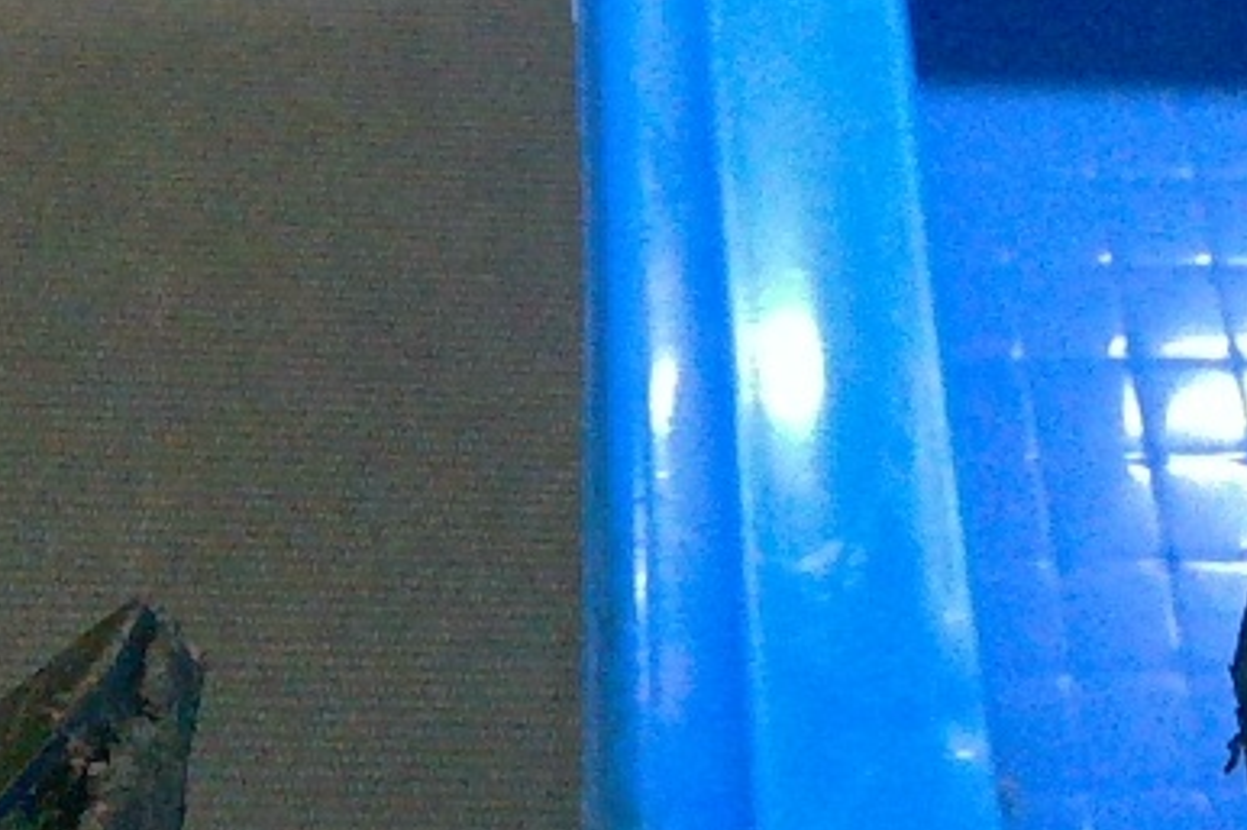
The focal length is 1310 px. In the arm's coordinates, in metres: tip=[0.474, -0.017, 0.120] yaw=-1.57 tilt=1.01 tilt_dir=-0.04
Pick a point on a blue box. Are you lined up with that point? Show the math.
Blue box: at (1100, 4)
Where the gripper would land if it went straight down: (736, 662)
Gap right in the picture ≈ 0.109 m
Gap up in the picture ≈ 0.182 m
Picture right, in the arm's axes = (cos(yaw), sin(yaw)) = (cos(-1.57), sin(-1.57)) = (0.001, -1.000)
Picture up, in the arm's axes = (-sin(yaw), cos(yaw)) = (1.000, 0.001)
Move = gap right · picture right + gap up · picture up = 0.109 · (0.001, -1.000) + 0.182 · (1.000, 0.001) = (0.182, -0.109) m
New position = tip + move = (0.474, -0.017) + (0.182, -0.109) = (0.656, -0.126) m
Length of the move = √(0.182² + (-0.109)²) = 0.212 m
Lined up (within 0.02 m)? 0.212 ≥ 0.02, so no
